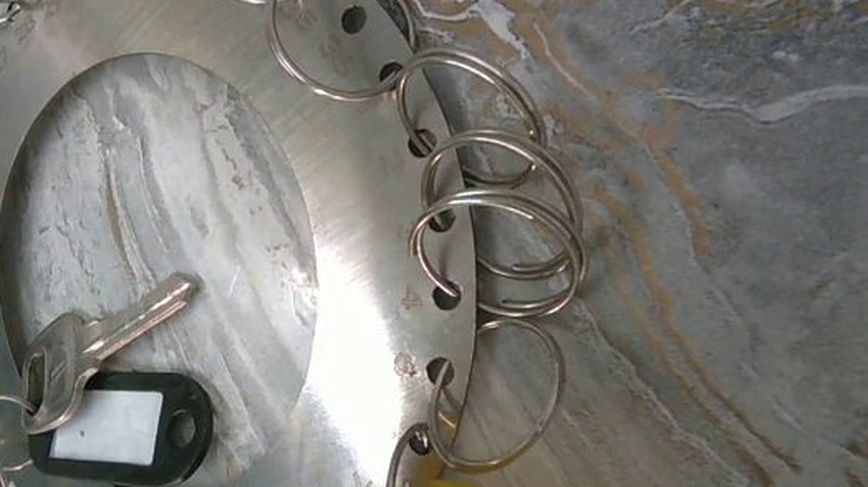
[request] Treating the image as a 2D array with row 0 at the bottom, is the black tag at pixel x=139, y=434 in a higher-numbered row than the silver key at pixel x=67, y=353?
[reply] no
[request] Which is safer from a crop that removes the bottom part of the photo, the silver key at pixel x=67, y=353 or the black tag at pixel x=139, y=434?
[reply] the silver key
